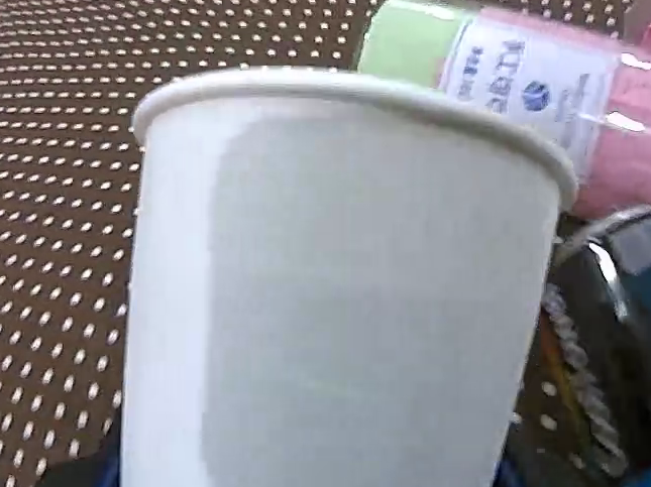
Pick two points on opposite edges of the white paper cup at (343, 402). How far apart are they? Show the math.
Real span ≈ 5.0 cm
Endpoints: (124, 394), (511, 409)
Span in the image = sqrt((511 - 124)^2 + (409 - 394)^2) = 387 px
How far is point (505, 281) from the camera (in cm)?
7.0
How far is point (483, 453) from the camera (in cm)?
7.5
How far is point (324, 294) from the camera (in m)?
0.063
